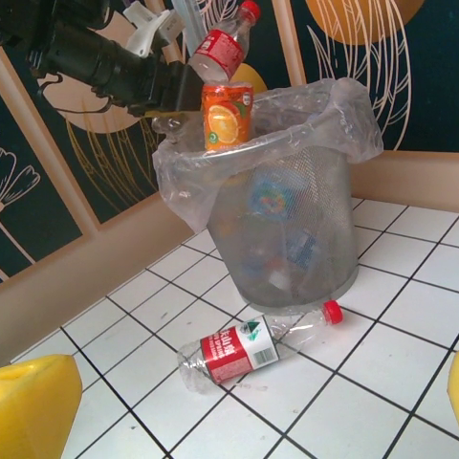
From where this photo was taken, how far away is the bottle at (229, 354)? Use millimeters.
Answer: 474 mm
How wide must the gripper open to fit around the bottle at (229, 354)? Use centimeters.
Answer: 6.1 cm
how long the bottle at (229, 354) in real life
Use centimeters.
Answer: 22.7 cm
